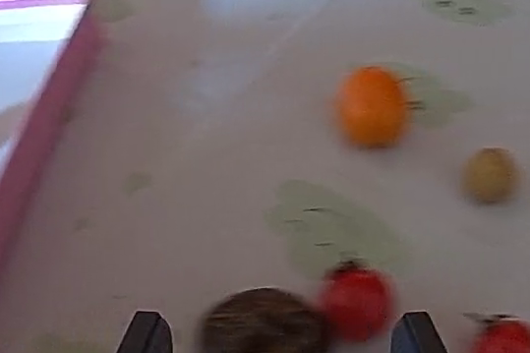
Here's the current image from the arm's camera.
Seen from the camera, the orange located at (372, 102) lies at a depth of 11.1 inches.
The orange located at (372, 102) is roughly 1.4 inches across.
